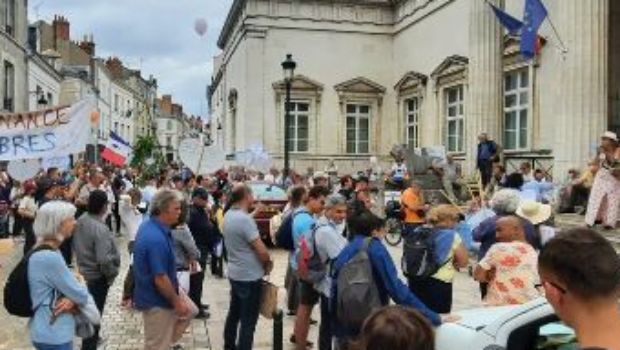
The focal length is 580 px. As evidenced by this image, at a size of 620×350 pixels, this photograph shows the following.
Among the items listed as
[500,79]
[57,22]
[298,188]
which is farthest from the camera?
[57,22]

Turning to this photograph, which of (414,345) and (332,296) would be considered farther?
(332,296)

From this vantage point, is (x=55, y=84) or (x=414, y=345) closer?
(x=414, y=345)

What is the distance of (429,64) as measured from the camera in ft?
86.8

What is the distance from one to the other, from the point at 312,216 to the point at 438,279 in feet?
5.19

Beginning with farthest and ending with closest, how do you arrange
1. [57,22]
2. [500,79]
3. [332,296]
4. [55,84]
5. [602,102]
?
[57,22]
[55,84]
[500,79]
[602,102]
[332,296]

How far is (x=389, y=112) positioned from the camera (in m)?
30.0

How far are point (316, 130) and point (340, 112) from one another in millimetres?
1572

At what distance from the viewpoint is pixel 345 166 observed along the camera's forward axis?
96.5 ft

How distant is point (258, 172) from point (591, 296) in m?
20.5

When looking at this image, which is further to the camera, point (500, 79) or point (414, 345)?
point (500, 79)

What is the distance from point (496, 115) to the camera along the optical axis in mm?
17428

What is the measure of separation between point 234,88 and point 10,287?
30424mm

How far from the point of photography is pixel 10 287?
3.39 metres

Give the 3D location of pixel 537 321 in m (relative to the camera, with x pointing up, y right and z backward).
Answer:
(-0.65, 1.00, -2.77)

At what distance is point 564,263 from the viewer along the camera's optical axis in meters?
1.80

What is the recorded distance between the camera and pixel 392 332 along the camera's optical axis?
1831mm

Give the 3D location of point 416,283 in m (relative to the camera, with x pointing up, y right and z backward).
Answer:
(-0.93, 0.89, -5.15)

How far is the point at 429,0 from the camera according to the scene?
26.5m

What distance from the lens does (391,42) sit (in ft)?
99.2

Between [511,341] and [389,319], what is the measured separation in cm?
119

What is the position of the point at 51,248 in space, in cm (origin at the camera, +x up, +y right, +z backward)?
(-47, -164, -352)

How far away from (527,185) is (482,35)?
6.55 m
